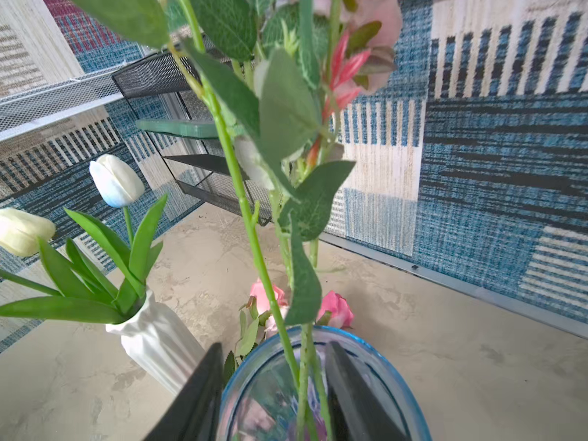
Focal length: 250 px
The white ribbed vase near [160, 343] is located 23 centimetres from the end effector's fingertips.
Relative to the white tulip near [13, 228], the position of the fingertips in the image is lower.
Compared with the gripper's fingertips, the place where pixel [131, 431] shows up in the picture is lower.
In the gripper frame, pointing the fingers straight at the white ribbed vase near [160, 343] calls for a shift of 13 centimetres left and 15 centimetres down.
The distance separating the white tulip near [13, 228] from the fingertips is 25 centimetres.
